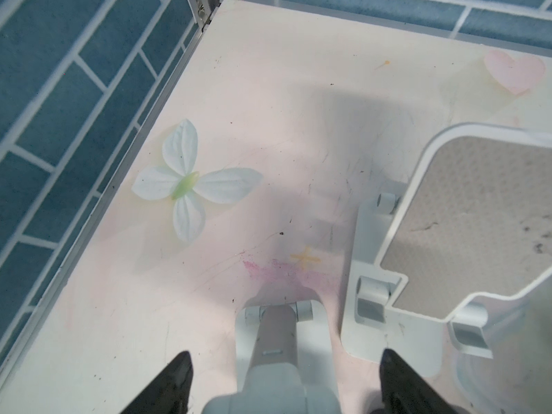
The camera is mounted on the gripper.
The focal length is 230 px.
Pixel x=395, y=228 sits 95 mm from the camera.
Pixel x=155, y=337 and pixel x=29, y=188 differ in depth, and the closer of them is pixel x=155, y=337.
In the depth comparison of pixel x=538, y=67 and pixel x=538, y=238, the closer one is pixel x=538, y=238.
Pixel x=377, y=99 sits 228 mm from the camera.
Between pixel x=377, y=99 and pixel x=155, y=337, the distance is 274 mm.
